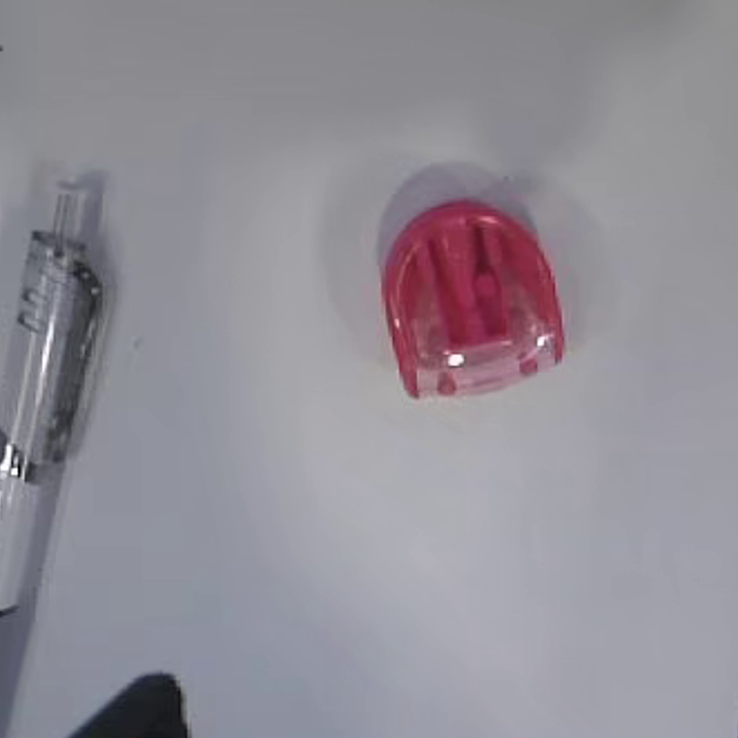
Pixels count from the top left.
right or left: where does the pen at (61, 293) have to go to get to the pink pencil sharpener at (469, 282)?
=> right
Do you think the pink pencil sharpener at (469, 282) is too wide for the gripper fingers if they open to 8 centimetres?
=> No
